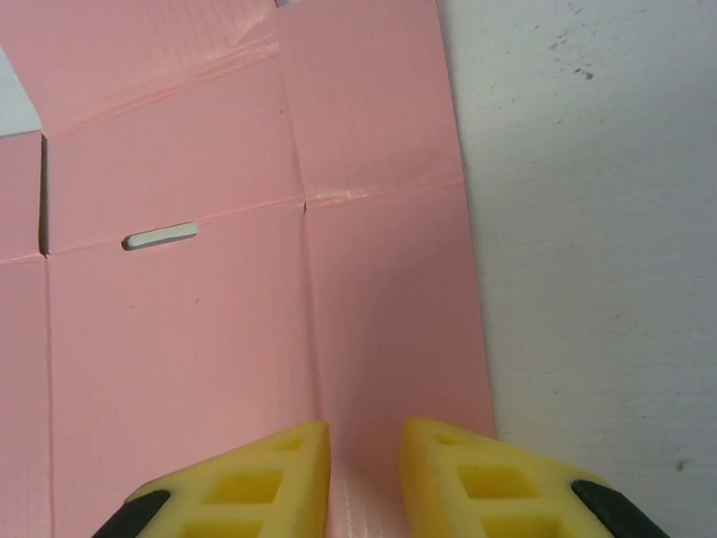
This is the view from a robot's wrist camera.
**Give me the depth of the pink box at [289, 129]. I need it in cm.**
10.7 cm.

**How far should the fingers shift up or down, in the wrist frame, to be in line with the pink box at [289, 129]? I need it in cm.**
5.7 cm up.

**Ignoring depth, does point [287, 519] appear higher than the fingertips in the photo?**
No.

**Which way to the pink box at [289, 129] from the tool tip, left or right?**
Left.

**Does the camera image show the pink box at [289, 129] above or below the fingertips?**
Above.

